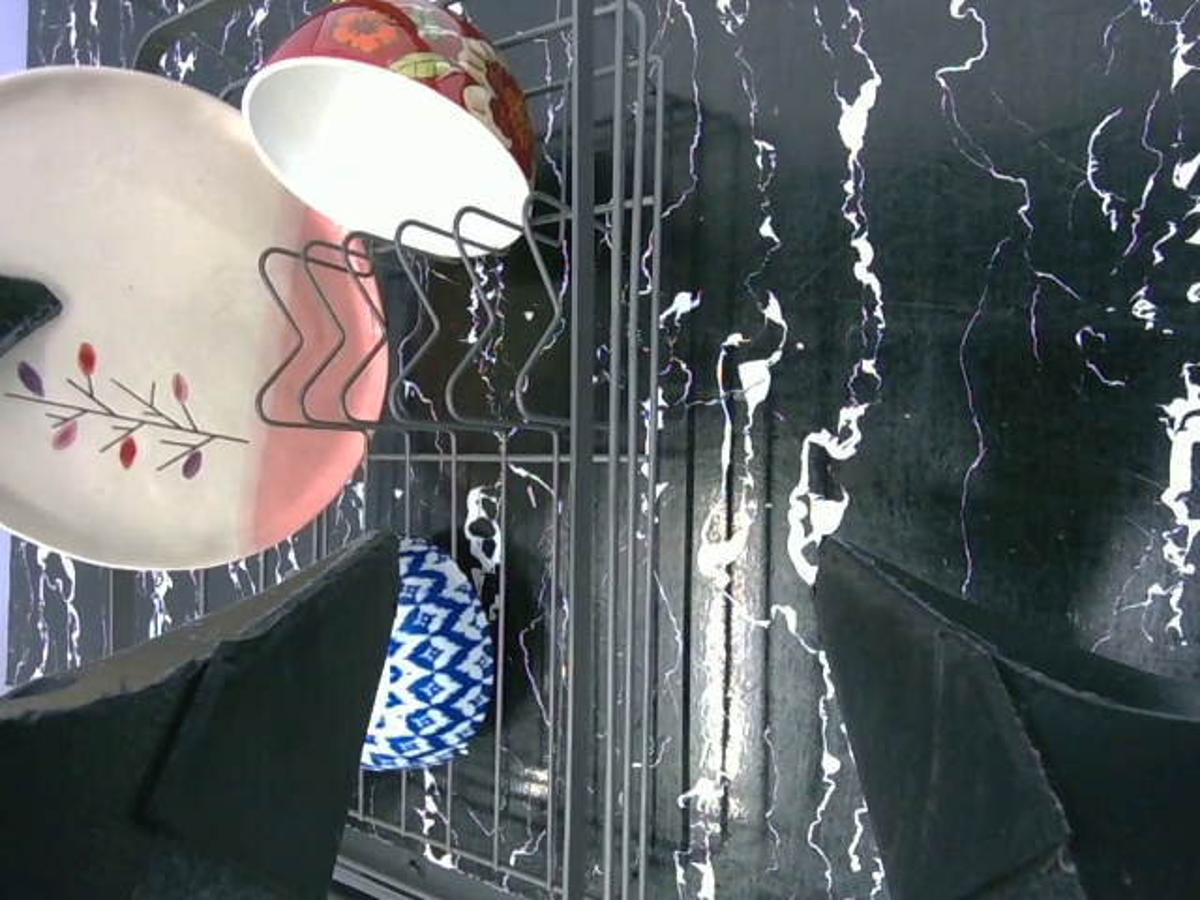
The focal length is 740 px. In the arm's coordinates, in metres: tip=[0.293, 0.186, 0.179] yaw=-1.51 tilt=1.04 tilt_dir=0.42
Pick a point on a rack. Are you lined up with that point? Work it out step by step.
Rack: at (514, 460)
Spot straight below the gripper: (821, 531)
Gap right in the picture ≈ -0.150 m
Gap up in the picture ≈ 0.034 m
Picture right, in the arm's axes = (cos(yaw), sin(yaw)) = (cos(-1.51), sin(-1.51)) = (0.061, -0.998)
Picture up, in the arm's axes = (-sin(yaw), cos(yaw)) = (0.998, 0.061)
Move = gap right × picture right + gap up × picture up = -0.150 × (0.061, -0.998) + 0.034 × (0.998, 0.061) = (0.025, 0.152) m
Goal = tip + move = (0.293, 0.186) + (0.025, 0.152) = (0.318, 0.338) m
Distance to move = √(0.025² + 0.152²) = 0.154 m
Lined up (within 0.02 m)? 0.154 ≥ 0.02, so no
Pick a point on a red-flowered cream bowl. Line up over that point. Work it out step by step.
Red-flowered cream bowl: at (385, 113)
Spot straight below the gripper: (821, 531)
Gap right in the picture ≈ -0.120 m
Gap up in the picture ≈ 0.154 m
Picture right, in the arm's axes = (cos(yaw), sin(yaw)) = (cos(-1.51), sin(-1.51)) = (0.061, -0.998)
Picture up, in the arm's axes = (-sin(yaw), cos(yaw)) = (0.998, 0.061)
Move = gap right × picture right + gap up × picture up = -0.120 × (0.061, -0.998) + 0.154 × (0.998, 0.061) = (0.146, 0.129) m
Goal = tip + move = (0.293, 0.186) + (0.146, 0.129) = (0.439, 0.315) m
Distance to move = √(0.146² + 0.129²) = 0.195 m
Lined up before the move (within 0.02 m)? 0.195 ≥ 0.02, so no
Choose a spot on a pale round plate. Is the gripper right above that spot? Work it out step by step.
Pale round plate: at (143, 207)
Spot straight below the gripper: (821, 531)
Gap right in the picture ≈ -0.239 m
Gap up in the picture ≈ 0.138 m
Picture right, in the arm's axes = (cos(yaw), sin(yaw)) = (cos(-1.51), sin(-1.51)) = (0.061, -0.998)
Picture up, in the arm's axes = (-sin(yaw), cos(yaw)) = (0.998, 0.061)
Move = gap right × picture right + gap up × picture up = -0.239 × (0.061, -0.998) + 0.138 × (0.998, 0.061) = (0.123, 0.247) m
Goal = tip + move = (0.293, 0.186) + (0.123, 0.247) = (0.416, 0.433) m
Distance to move = √(0.123² + 0.247²) = 0.276 m
Lined up (within 0.02 m)? 0.276 ≥ 0.02, so no
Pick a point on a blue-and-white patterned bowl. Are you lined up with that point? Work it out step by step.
Blue-and-white patterned bowl: at (435, 685)
Spot straight below the gripper: (821, 531)
Gap right in the picture ≈ -0.155 m
Gap up in the picture ≈ -0.067 m
Picture right, in the arm's axes = (cos(yaw), sin(yaw)) = (cos(-1.51), sin(-1.51)) = (0.061, -0.998)
Picture up, in the arm's axes = (-sin(yaw), cos(yaw)) = (0.998, 0.061)
Move = gap right × picture right + gap up × picture up = -0.155 × (0.061, -0.998) + (-0.067) × (0.998, 0.061) = (-0.076, 0.151) m
Goal = tip + move = (0.293, 0.186) + (-0.076, 0.151) = (0.217, 0.337) m
Distance to move = √((-0.076)² + 0.151²) = 0.169 m
Lined up (within 0.02 m)? 0.169 ≥ 0.02, so no
